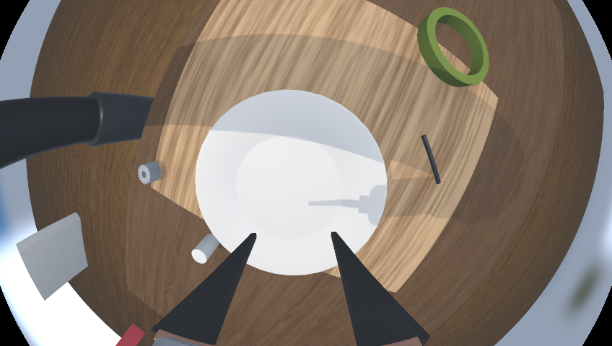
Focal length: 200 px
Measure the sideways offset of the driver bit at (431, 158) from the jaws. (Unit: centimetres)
14.9 right
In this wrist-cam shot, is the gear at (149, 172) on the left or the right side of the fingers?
left
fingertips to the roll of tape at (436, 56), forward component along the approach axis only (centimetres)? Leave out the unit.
3.8
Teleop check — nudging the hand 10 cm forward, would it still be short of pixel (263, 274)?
no
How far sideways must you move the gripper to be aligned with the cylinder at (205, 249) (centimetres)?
10.4 left
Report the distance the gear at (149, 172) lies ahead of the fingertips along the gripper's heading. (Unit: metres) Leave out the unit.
0.056
